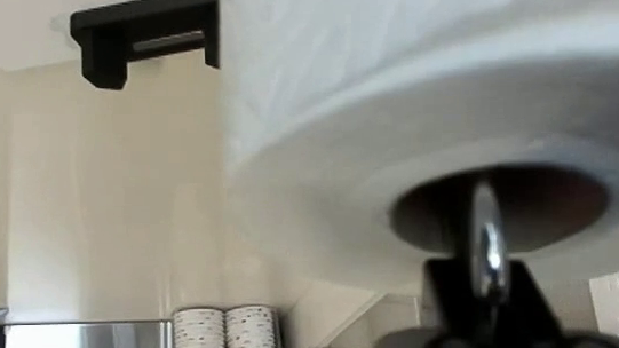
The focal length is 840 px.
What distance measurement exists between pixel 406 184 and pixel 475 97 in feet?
0.091

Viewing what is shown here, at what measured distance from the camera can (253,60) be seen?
0.450ft

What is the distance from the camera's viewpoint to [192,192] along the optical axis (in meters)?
1.016

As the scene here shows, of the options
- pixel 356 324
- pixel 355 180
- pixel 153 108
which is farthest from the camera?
pixel 356 324

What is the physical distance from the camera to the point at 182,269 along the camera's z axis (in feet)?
4.207

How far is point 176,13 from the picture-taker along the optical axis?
65.4 cm

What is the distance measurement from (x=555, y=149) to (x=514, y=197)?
0.89 inches

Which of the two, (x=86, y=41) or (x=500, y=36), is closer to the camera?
(x=500, y=36)

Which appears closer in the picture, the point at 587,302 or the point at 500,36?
the point at 500,36

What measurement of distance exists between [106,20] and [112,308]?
871 mm

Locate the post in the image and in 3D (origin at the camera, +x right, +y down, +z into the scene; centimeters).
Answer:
(487,238), at (3.2, 1.2, 14.7)

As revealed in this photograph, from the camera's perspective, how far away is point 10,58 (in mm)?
714

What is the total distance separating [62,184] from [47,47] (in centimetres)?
29.4

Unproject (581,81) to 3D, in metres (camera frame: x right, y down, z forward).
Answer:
(0.038, -0.013, 0.119)

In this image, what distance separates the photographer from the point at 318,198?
0.149 meters

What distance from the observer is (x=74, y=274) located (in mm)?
1260

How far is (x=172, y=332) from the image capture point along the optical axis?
1.508 m

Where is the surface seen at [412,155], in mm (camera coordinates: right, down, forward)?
(17, -3, 136)
